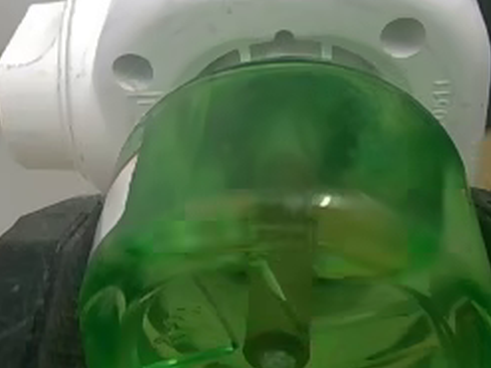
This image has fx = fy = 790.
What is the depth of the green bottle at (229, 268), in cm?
7.1
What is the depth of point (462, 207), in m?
0.077
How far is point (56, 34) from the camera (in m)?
0.111
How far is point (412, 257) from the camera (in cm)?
6.8
